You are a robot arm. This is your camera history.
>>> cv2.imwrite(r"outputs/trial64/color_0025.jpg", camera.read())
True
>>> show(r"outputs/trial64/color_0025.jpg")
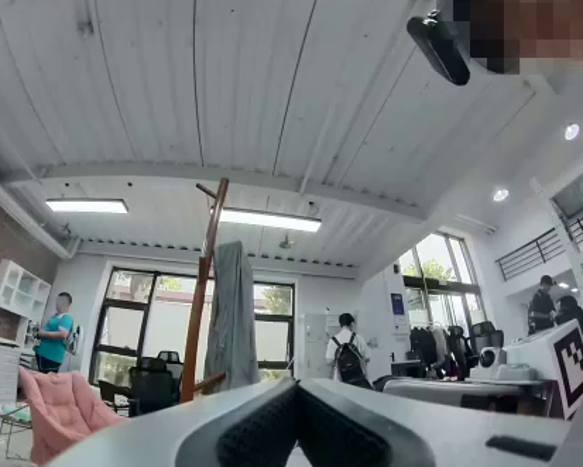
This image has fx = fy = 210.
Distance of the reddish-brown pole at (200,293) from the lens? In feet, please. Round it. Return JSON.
{"value_ft": 2}
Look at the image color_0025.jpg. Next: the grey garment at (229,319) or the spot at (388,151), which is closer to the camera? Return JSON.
{"value": "grey garment at (229,319)"}
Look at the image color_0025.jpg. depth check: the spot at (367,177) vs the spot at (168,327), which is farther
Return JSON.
{"value": "spot at (168,327)"}
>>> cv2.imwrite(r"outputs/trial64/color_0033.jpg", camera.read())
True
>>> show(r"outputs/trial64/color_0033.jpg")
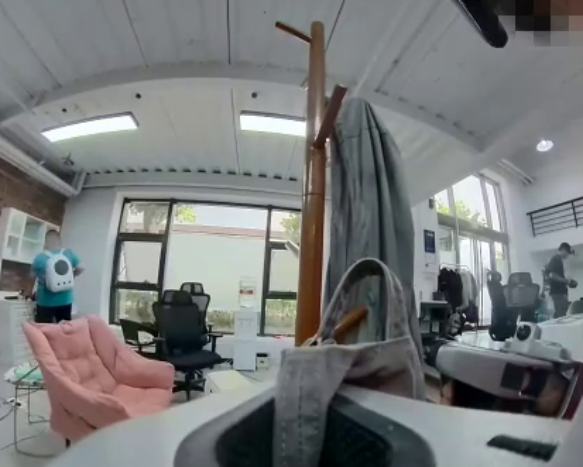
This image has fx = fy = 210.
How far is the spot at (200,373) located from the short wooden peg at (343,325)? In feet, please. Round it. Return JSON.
{"value_ft": 7}
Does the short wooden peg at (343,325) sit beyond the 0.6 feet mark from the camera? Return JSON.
{"value": true}
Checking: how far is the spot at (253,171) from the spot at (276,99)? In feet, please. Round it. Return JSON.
{"value_ft": 5}
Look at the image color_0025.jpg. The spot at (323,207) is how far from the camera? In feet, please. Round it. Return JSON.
{"value_ft": 9}
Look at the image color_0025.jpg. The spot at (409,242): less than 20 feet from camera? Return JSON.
{"value": true}
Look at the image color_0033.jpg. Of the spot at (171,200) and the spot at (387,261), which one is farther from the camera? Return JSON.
{"value": "spot at (171,200)"}
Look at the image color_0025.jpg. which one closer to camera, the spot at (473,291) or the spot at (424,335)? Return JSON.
{"value": "spot at (424,335)"}
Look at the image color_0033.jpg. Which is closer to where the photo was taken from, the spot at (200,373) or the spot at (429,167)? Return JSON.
{"value": "spot at (200,373)"}
